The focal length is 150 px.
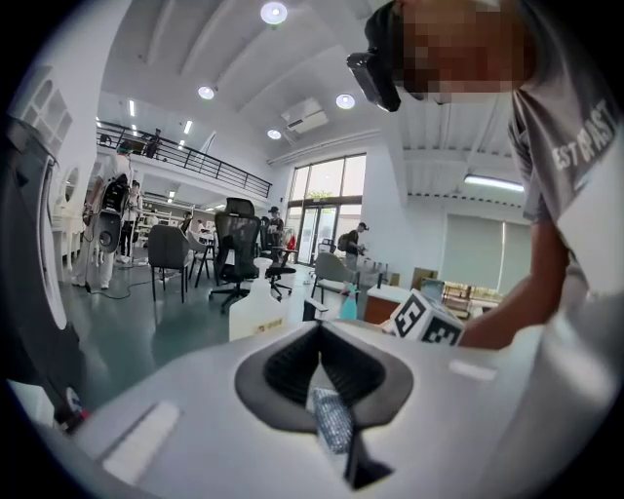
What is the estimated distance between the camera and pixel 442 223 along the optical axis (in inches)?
121.62

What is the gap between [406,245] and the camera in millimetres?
3575

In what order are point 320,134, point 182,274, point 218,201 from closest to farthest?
point 182,274 < point 320,134 < point 218,201

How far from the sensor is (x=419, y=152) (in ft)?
5.857

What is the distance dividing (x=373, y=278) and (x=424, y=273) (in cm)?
135.2

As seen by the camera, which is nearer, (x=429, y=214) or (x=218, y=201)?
(x=429, y=214)

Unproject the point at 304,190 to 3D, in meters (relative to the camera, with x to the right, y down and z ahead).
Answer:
(-0.459, -2.447, 5.905)

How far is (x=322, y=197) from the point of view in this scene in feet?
17.679

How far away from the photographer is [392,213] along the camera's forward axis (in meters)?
3.807

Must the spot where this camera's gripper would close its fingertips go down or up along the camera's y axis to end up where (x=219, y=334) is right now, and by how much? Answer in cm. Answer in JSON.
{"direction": "down", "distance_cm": 66.6}

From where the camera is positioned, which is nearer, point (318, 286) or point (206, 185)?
point (318, 286)

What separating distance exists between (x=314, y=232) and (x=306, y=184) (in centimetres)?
214.1

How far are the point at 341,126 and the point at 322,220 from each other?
362.4cm

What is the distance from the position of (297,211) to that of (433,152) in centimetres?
502.9

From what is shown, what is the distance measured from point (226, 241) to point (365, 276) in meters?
3.105

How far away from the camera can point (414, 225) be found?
11.387 ft

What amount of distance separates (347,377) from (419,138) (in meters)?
2.761

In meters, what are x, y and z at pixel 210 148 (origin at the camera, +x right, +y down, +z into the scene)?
(-4.119, -3.920, 4.343)

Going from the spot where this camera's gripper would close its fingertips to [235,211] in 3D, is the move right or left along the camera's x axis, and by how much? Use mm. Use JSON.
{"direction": "left", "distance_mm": 808}

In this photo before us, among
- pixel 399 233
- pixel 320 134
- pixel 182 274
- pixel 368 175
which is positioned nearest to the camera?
pixel 182 274

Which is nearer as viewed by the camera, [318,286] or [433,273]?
[318,286]

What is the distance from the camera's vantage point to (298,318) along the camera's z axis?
1609 millimetres

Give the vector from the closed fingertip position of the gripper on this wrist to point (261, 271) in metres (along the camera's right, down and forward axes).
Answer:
(-0.108, -0.011, 0.153)

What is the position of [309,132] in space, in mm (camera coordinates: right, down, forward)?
(-255, -4878, 5181)

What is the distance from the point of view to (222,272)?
1.363 metres

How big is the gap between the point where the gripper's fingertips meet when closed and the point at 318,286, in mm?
1610

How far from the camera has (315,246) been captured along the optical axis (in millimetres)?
5430
